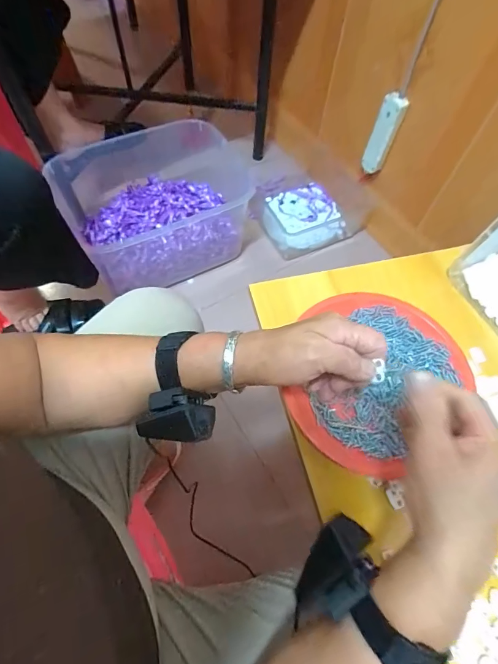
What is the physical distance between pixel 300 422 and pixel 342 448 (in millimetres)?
46

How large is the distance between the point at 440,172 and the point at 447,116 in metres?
0.14

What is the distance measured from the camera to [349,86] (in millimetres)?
1122

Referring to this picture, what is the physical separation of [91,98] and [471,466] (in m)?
1.47

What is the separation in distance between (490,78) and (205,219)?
0.68 m

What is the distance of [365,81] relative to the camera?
109.5cm

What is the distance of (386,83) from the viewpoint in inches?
42.57

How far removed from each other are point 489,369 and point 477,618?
23.5 centimetres

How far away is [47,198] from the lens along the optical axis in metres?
0.55

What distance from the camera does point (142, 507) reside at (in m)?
0.51

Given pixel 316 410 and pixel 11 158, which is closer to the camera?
pixel 316 410

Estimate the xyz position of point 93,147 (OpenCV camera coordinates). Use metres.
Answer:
(-0.423, -0.501, 0.977)

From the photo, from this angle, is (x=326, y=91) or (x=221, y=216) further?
(x=326, y=91)

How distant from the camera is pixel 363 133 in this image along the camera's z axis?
1.21 meters

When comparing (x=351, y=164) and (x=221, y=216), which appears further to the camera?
(x=351, y=164)

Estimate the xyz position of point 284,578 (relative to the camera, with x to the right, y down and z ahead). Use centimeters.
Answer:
(3.7, 25.2, 36.8)

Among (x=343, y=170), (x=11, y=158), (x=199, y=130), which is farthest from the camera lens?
(x=343, y=170)

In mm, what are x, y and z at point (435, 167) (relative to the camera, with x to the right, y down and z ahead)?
(482, -425, 928)

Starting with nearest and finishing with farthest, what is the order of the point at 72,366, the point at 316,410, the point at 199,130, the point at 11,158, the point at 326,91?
the point at 72,366, the point at 316,410, the point at 11,158, the point at 199,130, the point at 326,91

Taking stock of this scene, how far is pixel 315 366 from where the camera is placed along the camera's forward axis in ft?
0.86

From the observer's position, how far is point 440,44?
721 mm

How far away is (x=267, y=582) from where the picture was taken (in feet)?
1.22

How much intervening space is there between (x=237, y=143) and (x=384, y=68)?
598mm
